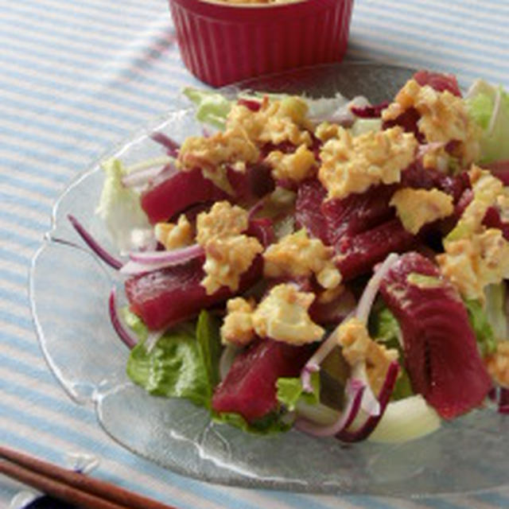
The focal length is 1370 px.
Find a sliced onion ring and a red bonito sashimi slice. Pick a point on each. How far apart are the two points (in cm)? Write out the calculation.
Sliced onion ring: pixel (160, 259), depth ≈ 46.0 cm
Red bonito sashimi slice: pixel (436, 336), depth ≈ 42.6 cm
Offset in the image plane ≈ 9.1 cm
Depth offset = 46.0 − 42.6 = 3.4 cm
Straight-line distance = √(offset in the image plane² + depth offset²) = √(9.1² + 3.4²) = 9.7 cm
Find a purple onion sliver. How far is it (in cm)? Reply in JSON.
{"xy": [376, 418], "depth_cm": 41.4}
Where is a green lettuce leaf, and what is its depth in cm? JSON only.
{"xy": [189, 368], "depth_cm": 43.9}
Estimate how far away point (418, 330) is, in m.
0.426
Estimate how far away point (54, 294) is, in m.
0.467
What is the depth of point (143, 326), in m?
0.455
